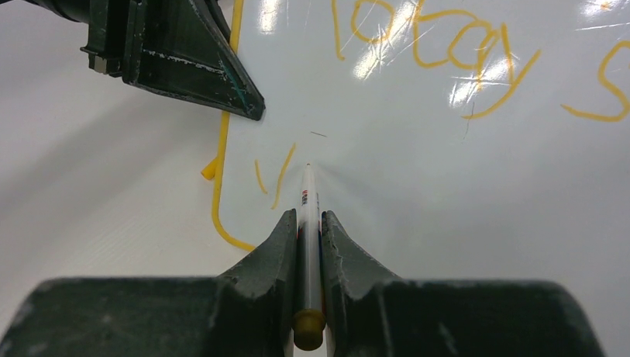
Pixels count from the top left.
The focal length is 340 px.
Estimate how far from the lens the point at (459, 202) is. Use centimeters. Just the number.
21.3

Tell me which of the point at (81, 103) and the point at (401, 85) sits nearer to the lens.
point at (401, 85)

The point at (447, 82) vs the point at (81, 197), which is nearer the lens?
point at (447, 82)

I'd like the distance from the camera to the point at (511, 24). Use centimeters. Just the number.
17.6

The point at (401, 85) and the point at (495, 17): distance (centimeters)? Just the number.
5.8

